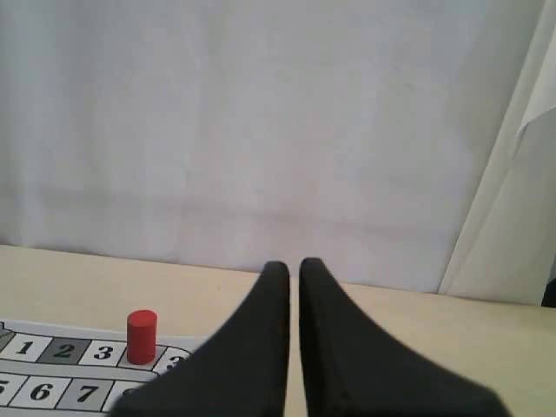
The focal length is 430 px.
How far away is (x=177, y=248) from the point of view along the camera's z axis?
0.754 meters

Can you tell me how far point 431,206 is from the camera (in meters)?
0.712

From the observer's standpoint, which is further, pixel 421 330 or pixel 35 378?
pixel 421 330

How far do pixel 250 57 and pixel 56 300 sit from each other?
0.452m

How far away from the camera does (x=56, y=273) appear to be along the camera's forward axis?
2.259 feet

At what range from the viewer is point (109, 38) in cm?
63.9

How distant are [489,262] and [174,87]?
59.9cm

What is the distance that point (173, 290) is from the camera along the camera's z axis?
26.67 inches

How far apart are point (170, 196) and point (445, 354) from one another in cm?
48.4

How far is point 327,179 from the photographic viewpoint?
2.301 feet

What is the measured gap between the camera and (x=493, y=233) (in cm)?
72.2

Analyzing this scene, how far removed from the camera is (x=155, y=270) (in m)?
0.729

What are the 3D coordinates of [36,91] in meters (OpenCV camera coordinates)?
(-0.373, -0.155, 0.671)

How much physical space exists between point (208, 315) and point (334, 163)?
0.304 meters

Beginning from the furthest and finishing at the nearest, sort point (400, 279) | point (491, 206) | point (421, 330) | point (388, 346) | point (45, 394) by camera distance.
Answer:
point (400, 279)
point (491, 206)
point (421, 330)
point (45, 394)
point (388, 346)

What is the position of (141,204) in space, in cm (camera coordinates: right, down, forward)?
(-23.2, 2.2, 72.9)

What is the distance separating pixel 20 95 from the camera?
67.5cm

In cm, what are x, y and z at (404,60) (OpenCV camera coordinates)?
(18.7, -19.4, 63.6)

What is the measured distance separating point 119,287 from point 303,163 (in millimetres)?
349

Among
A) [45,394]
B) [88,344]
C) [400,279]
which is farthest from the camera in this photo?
[400,279]

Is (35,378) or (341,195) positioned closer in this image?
(35,378)

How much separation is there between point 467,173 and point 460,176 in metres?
0.012

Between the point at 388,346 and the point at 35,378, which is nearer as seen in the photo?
the point at 388,346
